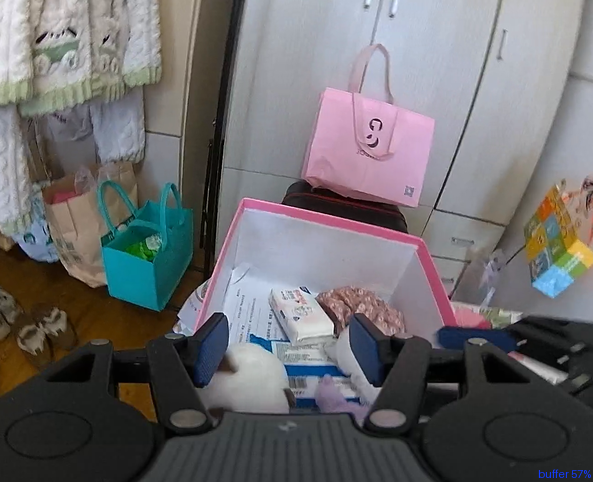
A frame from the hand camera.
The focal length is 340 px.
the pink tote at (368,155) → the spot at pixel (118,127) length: 75.5cm
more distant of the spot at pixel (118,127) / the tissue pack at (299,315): The spot at pixel (118,127)
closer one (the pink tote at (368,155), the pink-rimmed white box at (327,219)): The pink-rimmed white box
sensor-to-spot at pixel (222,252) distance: 26.6cm
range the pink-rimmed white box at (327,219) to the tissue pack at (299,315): 10.1cm
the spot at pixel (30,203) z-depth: 65.1cm
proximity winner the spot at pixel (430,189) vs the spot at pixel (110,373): The spot at pixel (110,373)
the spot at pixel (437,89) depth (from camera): 84.1cm
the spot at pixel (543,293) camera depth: 83.7cm
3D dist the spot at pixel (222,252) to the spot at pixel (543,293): 101.1cm
